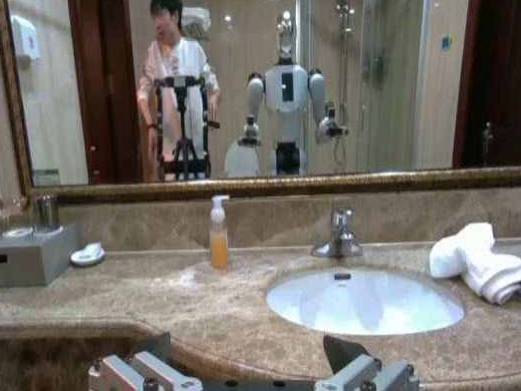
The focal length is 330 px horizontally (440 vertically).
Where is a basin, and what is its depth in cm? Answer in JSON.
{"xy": [337, 301], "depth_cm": 74.3}
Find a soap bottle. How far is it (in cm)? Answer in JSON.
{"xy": [217, 217], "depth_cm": 85.7}
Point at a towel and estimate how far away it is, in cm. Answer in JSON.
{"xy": [496, 276], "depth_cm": 62.5}
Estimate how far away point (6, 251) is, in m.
0.82
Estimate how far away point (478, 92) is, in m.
1.81
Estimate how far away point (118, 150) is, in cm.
215.9
